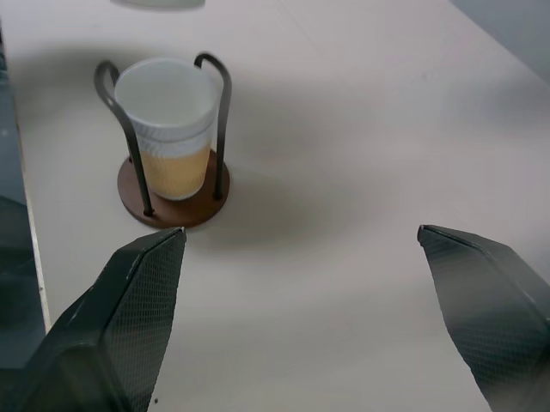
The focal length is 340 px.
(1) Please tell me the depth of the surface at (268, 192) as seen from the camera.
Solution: 343 millimetres.
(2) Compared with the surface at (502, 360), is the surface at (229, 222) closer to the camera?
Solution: No.
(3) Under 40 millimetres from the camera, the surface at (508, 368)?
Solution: No.
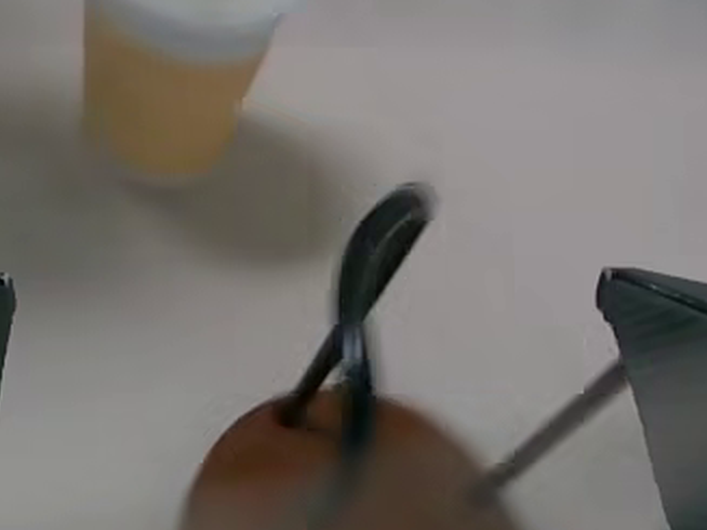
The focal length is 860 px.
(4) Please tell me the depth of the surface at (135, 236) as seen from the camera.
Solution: 290 millimetres.
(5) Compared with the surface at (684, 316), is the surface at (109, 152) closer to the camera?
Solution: No.
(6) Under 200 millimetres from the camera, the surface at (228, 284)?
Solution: No.
